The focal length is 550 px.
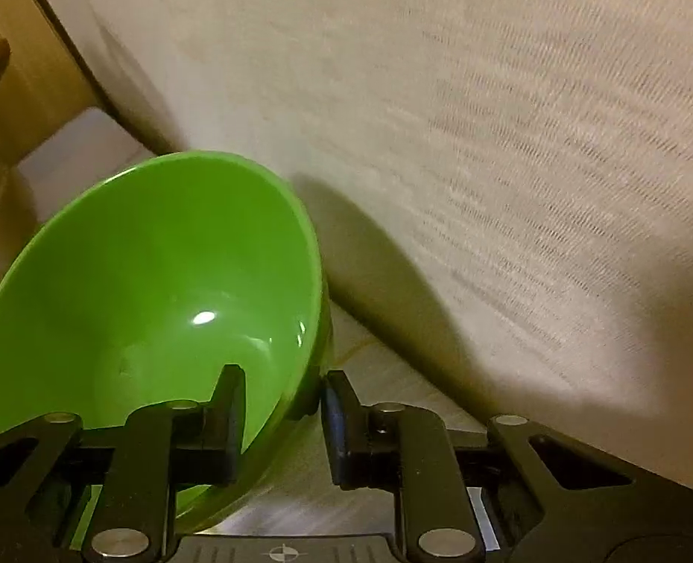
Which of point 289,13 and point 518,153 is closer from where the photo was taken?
point 518,153

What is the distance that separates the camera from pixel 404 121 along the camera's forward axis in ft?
0.488

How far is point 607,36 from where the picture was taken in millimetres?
79

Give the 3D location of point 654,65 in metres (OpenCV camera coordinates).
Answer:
(0.051, -0.033, 0.075)

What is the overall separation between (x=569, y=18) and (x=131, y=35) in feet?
0.994

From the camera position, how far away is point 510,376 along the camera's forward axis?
209 millimetres

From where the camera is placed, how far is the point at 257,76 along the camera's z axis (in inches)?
8.04

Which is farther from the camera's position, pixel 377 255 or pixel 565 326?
pixel 377 255

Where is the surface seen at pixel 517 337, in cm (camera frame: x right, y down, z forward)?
(5.8, 1.9, 18.4)

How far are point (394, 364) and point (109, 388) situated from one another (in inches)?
5.35

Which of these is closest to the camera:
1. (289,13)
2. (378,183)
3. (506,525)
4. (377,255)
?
(506,525)

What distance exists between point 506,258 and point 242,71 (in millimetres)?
131

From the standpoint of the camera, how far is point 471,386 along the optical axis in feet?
0.829

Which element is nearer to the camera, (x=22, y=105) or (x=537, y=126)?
(x=537, y=126)

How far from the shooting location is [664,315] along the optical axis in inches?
4.49

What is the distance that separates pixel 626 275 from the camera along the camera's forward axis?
11.7 centimetres

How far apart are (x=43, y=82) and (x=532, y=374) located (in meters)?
0.574

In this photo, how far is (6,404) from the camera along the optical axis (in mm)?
168

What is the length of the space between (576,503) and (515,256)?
0.310ft

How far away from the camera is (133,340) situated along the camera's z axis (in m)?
0.213

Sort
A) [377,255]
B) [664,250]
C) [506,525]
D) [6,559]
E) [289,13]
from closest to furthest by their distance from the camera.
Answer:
[6,559]
[506,525]
[664,250]
[289,13]
[377,255]

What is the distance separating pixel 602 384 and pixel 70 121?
0.590 meters

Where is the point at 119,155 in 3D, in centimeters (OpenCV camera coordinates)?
(-20.7, -11.5, 47.3)
